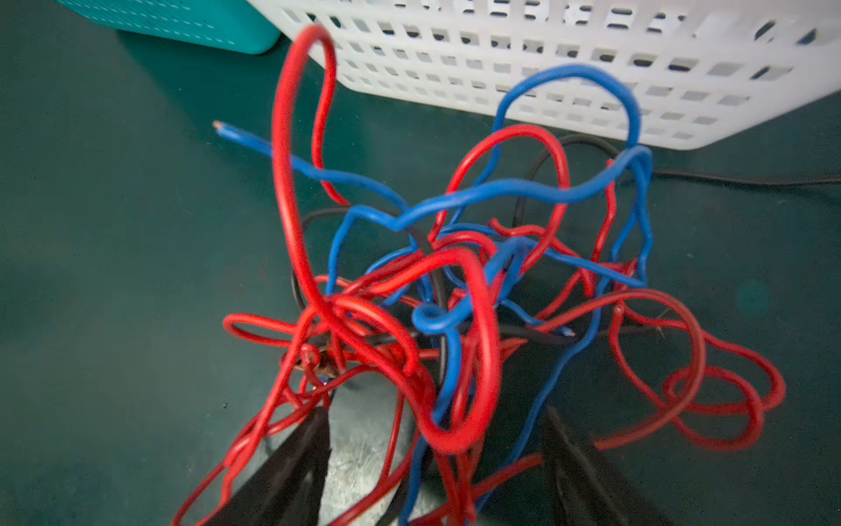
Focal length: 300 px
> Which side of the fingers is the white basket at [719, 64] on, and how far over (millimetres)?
89 mm to the right
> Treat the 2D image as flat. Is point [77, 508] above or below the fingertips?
Below
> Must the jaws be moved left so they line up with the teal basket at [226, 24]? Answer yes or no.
Yes
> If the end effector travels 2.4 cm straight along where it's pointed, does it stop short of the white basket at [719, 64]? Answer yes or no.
Yes
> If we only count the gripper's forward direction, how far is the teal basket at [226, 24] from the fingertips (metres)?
0.156 m
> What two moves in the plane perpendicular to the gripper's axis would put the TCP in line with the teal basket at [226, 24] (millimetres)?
124 mm to the left and 123 mm up
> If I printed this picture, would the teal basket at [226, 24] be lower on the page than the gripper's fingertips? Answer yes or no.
No
